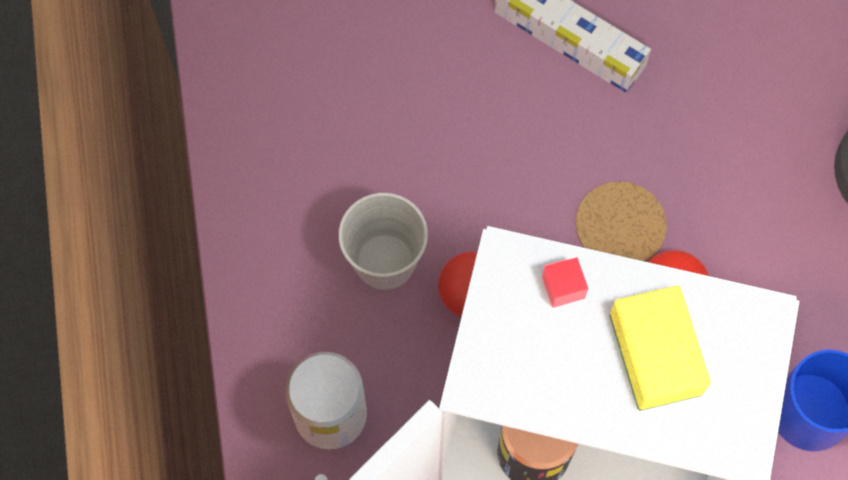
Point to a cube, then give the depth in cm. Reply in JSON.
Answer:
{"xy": [565, 282], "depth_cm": 121.1}

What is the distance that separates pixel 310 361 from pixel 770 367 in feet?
1.454

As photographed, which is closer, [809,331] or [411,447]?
[411,447]

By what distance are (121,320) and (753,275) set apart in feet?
2.155

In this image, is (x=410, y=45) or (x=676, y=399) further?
(x=410, y=45)

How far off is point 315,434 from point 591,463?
0.282 metres

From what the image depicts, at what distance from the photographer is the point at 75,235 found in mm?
1287

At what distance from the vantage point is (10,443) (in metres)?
2.323

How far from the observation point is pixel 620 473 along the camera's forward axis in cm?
148.9

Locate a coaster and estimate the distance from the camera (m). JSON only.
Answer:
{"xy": [621, 221], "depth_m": 1.582}

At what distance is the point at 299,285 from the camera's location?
156.2 centimetres

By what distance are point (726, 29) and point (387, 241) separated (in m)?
0.456

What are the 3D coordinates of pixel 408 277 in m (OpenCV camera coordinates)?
(-0.016, 0.039, 1.548)

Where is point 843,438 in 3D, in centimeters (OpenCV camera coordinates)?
(41.8, 19.8, 147.6)

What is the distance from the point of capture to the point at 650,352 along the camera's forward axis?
117.9 centimetres

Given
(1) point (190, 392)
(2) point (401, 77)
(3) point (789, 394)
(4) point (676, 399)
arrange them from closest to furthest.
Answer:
1. (4) point (676, 399)
2. (3) point (789, 394)
3. (2) point (401, 77)
4. (1) point (190, 392)

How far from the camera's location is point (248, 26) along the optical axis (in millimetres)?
1666

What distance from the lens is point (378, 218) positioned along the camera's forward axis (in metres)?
1.544

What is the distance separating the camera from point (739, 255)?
157.4 cm
